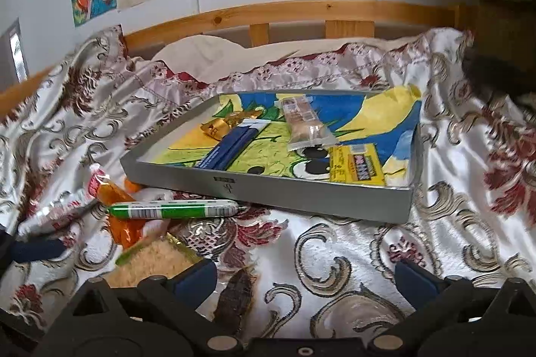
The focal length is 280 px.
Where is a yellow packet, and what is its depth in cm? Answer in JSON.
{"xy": [355, 163], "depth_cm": 27.6}
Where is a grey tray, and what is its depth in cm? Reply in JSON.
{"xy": [264, 193], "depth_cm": 25.2}
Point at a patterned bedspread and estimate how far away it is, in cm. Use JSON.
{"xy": [378, 254], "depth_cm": 22.1}
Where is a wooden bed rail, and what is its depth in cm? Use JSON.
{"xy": [302, 11], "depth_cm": 57.7}
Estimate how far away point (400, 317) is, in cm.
16.7
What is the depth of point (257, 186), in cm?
24.9
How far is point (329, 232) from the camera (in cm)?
24.3
